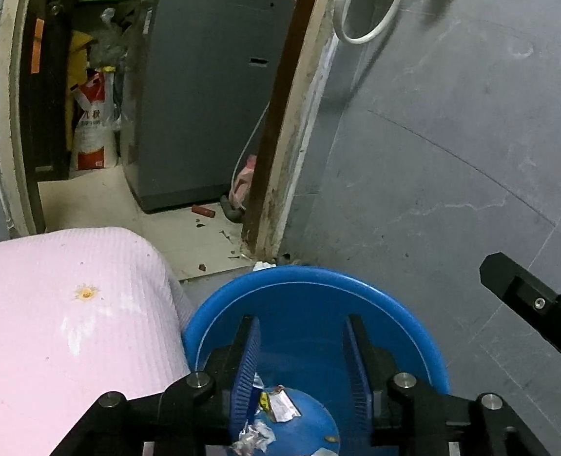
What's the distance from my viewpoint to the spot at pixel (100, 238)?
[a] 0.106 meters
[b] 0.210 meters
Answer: [b] 0.210 meters
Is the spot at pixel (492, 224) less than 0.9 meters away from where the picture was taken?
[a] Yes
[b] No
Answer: [a] Yes
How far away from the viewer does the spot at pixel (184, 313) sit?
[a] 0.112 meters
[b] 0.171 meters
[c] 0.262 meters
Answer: [c] 0.262 meters
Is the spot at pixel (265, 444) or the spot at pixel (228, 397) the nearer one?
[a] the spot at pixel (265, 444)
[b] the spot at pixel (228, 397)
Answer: [b] the spot at pixel (228, 397)
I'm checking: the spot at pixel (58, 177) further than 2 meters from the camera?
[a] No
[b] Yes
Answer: [a] No
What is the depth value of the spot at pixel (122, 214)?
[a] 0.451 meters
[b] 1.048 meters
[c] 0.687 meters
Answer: [b] 1.048 meters
